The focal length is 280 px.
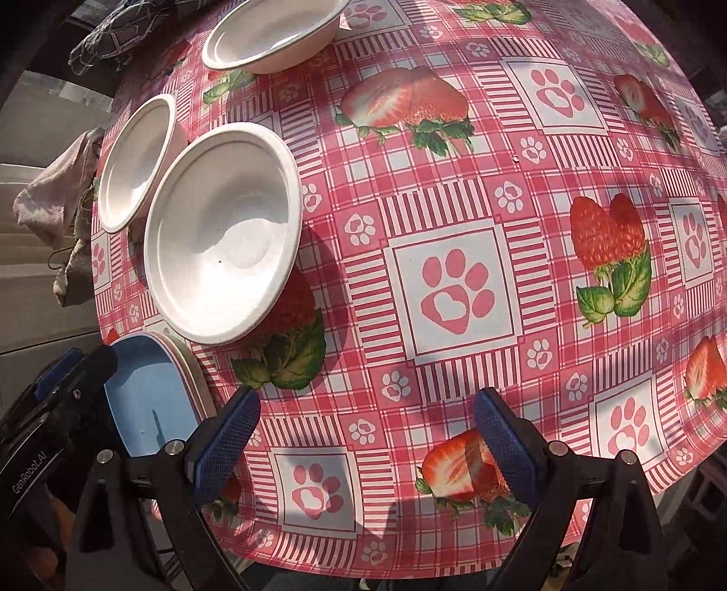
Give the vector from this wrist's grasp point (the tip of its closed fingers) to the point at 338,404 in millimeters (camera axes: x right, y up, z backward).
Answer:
(-19, -26, -49)

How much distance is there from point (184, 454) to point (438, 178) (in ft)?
0.589

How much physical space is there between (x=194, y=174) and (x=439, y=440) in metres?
0.244

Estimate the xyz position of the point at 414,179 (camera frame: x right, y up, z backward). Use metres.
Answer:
(0.029, 0.079, -0.155)

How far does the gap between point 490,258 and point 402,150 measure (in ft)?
0.281

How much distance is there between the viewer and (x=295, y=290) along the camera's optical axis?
0.575ft

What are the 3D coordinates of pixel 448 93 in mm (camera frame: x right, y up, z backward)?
(55, 146, -142)

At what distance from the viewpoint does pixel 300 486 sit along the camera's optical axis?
0.612ft

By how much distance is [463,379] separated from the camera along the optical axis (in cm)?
16.1

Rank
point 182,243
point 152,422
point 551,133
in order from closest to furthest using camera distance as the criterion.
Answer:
1. point 551,133
2. point 182,243
3. point 152,422

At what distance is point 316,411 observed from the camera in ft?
0.598

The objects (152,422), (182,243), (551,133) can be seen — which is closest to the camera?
(551,133)

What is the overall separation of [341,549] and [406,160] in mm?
266

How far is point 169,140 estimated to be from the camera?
0.138 meters

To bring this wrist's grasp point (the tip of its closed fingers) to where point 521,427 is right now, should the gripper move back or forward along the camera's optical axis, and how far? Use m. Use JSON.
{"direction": "back", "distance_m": 0.051}

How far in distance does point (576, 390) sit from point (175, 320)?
266 millimetres

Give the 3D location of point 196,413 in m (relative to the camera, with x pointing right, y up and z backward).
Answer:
(-0.121, -0.074, -0.164)

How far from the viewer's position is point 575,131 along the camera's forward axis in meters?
0.125

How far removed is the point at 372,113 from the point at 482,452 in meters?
0.237

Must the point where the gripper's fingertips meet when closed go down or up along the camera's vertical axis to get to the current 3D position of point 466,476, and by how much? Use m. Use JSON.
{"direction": "down", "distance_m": 0.075}

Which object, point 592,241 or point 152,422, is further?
point 152,422

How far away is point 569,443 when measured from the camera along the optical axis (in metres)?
0.141

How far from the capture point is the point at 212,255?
18.6 cm

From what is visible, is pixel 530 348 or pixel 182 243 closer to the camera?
pixel 530 348

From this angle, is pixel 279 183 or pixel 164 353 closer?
pixel 279 183

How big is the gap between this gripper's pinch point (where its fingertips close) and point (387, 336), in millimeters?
45

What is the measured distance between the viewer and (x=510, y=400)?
156mm
